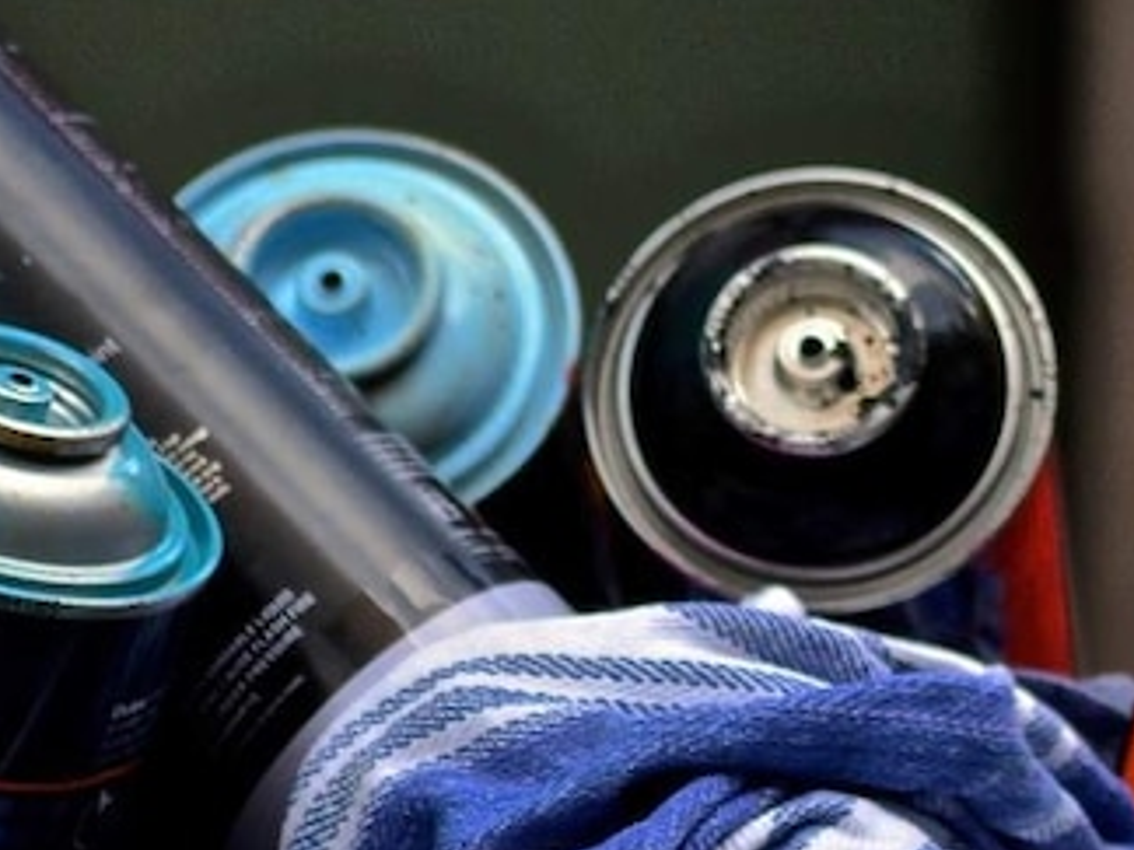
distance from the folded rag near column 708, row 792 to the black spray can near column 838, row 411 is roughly 5.4 in
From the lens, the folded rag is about 29.6 in away.
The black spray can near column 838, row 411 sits 34.5 in from the camera.
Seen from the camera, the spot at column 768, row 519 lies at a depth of 34.8 in.
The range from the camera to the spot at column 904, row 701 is 30.3 in.
